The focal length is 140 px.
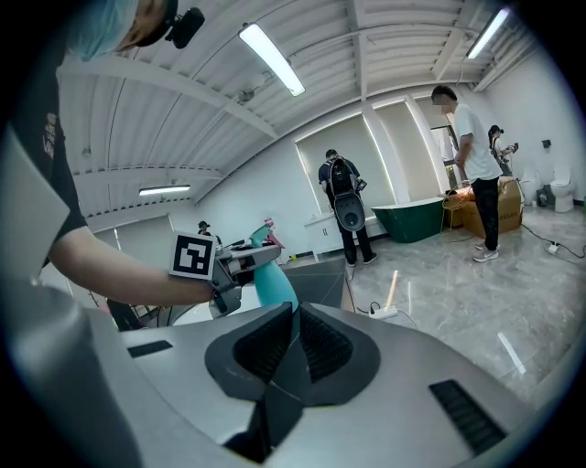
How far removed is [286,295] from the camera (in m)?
0.27

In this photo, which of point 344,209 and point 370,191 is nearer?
point 344,209

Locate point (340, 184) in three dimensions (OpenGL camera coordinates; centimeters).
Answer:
(56.7, 62.3, -164.3)

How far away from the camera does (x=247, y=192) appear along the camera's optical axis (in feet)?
11.28

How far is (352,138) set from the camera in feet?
7.87

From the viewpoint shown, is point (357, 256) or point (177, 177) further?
point (177, 177)

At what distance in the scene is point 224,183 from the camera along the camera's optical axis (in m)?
3.64

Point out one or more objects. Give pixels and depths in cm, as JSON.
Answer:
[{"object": "bottle", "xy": [270, 280], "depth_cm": 26.9}]

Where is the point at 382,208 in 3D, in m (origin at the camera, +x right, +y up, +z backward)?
(1.404, 0.399, -2.001)

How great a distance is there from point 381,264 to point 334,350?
1.99 metres

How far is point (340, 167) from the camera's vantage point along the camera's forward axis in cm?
160.6

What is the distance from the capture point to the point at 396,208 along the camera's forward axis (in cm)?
179.4

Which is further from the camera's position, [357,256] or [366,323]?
[357,256]

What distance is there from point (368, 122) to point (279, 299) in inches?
131.96

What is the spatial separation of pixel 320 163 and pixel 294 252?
215.9cm

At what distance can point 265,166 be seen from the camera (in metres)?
3.12

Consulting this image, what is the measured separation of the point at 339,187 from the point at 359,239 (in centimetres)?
74.8

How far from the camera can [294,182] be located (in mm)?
2984
